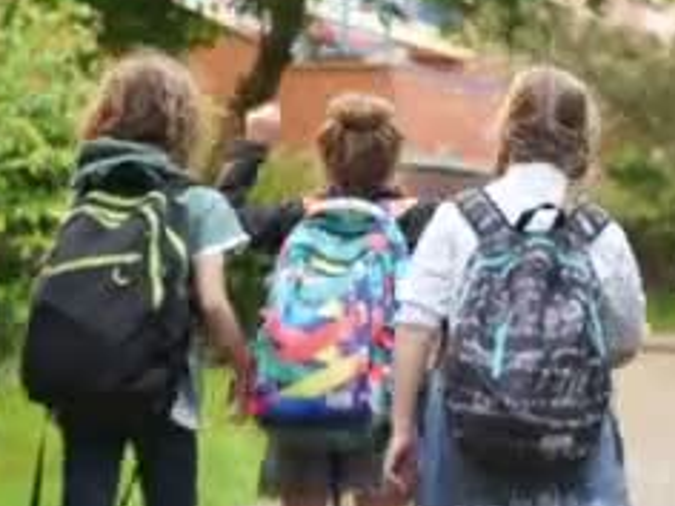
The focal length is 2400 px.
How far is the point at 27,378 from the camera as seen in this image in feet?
19.8

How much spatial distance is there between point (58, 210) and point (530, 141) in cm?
656

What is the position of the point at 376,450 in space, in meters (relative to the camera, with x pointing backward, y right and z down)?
(-6.67, 0.11, 0.55)

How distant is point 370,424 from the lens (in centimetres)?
653

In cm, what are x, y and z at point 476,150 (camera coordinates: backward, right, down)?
(-3845, 223, -165)

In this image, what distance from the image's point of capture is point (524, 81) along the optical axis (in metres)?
5.89

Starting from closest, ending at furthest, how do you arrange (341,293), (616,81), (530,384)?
(530,384)
(341,293)
(616,81)

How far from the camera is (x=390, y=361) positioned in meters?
6.51

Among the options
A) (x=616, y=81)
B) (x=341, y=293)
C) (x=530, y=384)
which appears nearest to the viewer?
(x=530, y=384)

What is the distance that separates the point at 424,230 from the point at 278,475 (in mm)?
991

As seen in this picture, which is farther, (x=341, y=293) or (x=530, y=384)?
(x=341, y=293)

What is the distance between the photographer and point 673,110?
32.0m

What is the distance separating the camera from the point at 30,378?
238 inches

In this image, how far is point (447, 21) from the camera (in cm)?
2193

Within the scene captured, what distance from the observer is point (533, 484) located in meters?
5.60

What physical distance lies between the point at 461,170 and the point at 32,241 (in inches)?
1005

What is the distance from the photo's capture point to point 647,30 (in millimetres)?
33648

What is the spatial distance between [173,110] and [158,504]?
1048 mm

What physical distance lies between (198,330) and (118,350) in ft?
1.17

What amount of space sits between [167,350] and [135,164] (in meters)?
0.49

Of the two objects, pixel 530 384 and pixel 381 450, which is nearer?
pixel 530 384

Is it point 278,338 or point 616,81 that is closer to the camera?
point 278,338

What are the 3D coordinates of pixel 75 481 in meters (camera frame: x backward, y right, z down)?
(-6.29, -0.68, 0.60)
